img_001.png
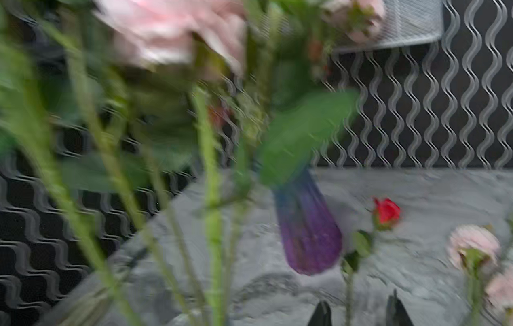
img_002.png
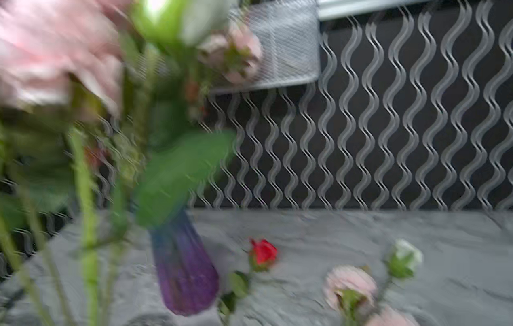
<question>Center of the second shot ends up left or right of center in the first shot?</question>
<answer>right</answer>
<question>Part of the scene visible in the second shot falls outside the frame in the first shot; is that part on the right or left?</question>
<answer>right</answer>
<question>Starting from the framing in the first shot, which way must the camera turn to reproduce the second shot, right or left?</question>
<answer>right</answer>
